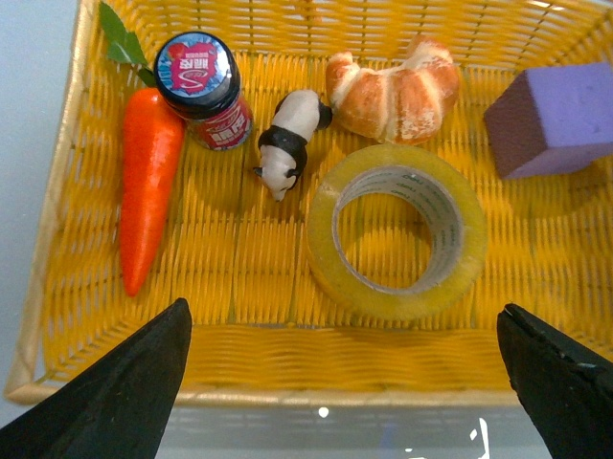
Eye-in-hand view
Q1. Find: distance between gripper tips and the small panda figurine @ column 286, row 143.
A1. 16.1 cm.

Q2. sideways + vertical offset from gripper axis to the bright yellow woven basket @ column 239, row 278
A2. 5.4 cm left, 9.0 cm down.

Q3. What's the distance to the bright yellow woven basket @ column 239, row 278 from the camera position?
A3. 26.5 cm.

